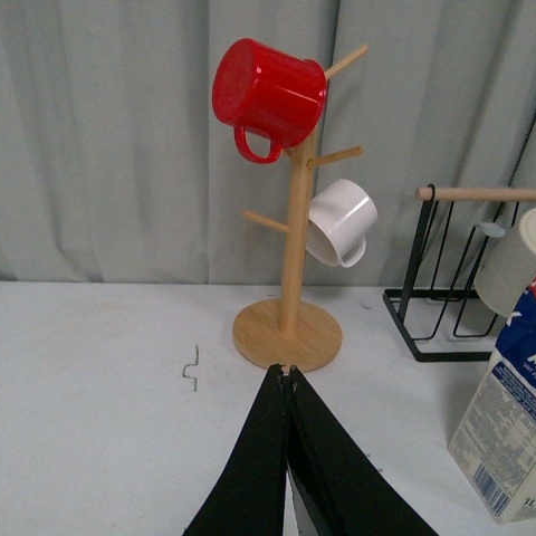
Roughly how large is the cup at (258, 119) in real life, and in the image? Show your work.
Real size ≈ 8.3 cm
Opposite edges: (245, 158), (282, 52)
Apparent size = √((282 − 245)² + (158 − 52)²) = 112 px
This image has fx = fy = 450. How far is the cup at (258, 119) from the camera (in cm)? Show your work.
Distance from the camera = focal length × real size ÷ apparent size = 450 × 8.3 ÷ 112 = 33.3 cm
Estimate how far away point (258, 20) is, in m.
0.414
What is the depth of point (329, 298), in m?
0.603
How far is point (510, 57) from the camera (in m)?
0.433
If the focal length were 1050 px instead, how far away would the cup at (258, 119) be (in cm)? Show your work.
Distance from the camera = focal length × real size ÷ apparent size = 1050 × 8.3 ÷ 112 = 77.8 cm
